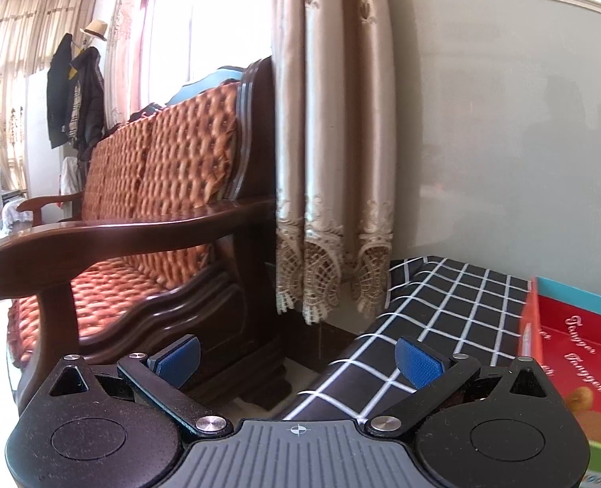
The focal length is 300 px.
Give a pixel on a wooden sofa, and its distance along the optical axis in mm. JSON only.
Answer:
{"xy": [148, 246], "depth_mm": 384}

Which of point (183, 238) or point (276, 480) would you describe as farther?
point (183, 238)

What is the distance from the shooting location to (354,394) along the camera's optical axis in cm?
19.7

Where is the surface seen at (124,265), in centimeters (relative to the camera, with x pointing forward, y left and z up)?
(88.2, 59.6, -6.4)

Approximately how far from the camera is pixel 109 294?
62.9 centimetres

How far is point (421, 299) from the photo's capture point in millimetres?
331

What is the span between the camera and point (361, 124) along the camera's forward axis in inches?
18.92

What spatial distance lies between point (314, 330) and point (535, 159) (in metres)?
0.646

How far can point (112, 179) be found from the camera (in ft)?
3.491

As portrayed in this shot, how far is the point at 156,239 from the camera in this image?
0.391 meters

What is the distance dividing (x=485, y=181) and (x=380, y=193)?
194 millimetres

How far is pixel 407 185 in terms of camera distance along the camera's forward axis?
539 mm

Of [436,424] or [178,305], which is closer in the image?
[436,424]

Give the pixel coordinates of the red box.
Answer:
(570, 338)

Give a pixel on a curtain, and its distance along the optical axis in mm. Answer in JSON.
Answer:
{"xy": [327, 150], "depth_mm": 453}

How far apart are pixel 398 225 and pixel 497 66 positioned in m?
0.375

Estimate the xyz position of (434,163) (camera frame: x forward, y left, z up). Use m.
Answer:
(0.494, -0.244, 0.150)

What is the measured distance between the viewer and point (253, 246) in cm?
59.2

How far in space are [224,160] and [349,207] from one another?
0.277 metres

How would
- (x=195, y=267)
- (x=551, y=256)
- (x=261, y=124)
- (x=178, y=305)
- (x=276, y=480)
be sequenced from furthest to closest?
(x=195, y=267) > (x=261, y=124) > (x=178, y=305) > (x=551, y=256) > (x=276, y=480)
